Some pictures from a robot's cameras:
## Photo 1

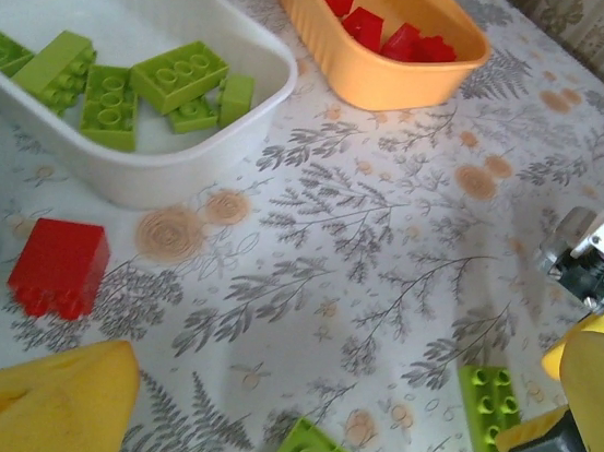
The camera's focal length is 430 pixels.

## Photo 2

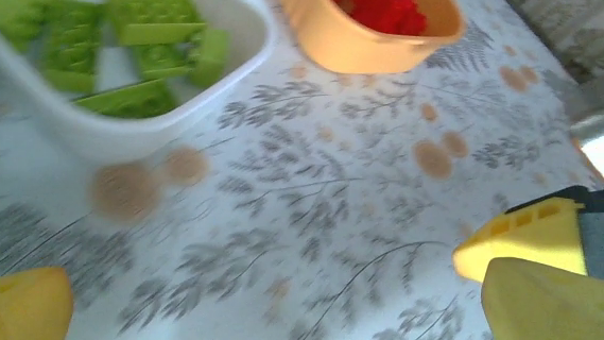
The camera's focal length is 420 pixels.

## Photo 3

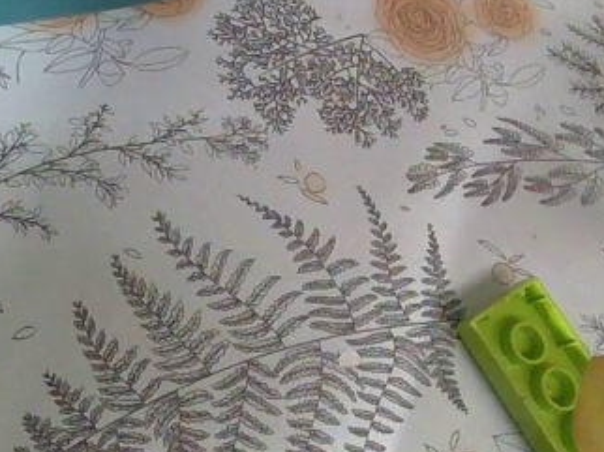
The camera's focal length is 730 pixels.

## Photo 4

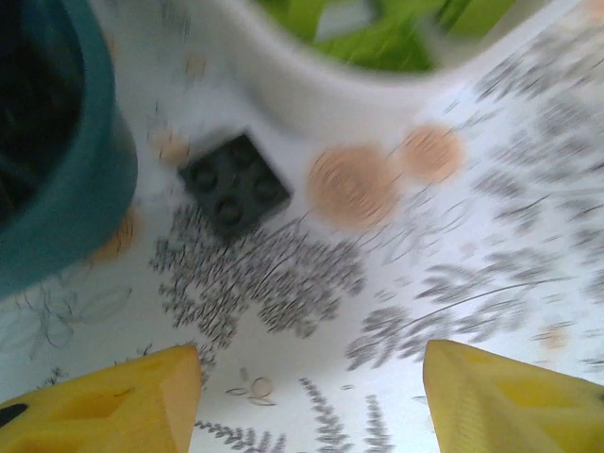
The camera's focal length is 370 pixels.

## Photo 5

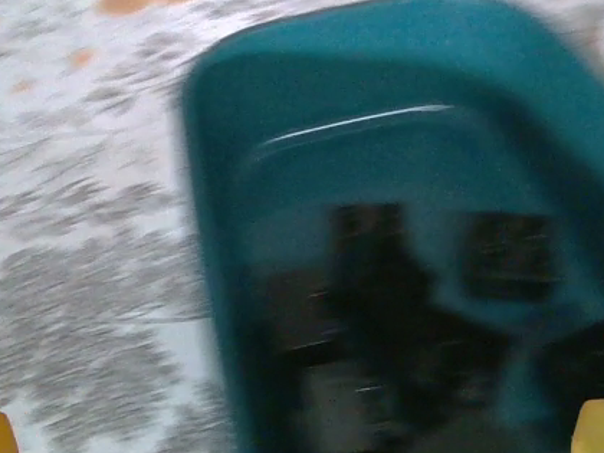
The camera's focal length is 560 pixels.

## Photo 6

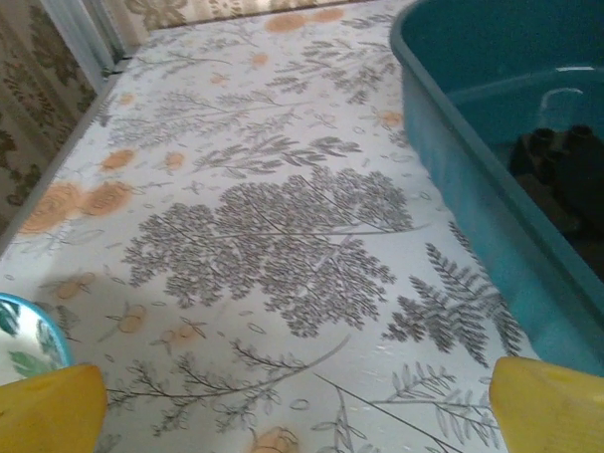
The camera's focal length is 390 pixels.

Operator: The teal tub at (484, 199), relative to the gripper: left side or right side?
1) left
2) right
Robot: 2
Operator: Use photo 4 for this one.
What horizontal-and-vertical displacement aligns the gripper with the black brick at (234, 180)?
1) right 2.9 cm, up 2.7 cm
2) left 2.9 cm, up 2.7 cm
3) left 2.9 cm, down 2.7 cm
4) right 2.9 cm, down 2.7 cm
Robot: 2
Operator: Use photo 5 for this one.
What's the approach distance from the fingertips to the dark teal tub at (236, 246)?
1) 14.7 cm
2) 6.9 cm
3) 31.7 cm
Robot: 1
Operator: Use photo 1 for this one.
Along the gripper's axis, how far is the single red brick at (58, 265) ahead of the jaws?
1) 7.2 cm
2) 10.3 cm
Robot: 2
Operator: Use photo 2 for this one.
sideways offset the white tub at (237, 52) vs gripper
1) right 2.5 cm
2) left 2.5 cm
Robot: 2
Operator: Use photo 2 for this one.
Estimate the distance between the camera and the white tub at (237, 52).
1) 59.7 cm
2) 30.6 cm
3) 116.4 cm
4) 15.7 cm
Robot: 2
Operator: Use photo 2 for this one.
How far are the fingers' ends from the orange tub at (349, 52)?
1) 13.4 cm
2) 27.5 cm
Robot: 2
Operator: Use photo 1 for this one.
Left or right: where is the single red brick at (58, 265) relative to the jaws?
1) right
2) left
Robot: 2
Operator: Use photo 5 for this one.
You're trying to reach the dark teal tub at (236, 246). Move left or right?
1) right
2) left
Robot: 2
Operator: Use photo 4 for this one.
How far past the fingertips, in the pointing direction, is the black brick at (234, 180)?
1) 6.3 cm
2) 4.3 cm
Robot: 1
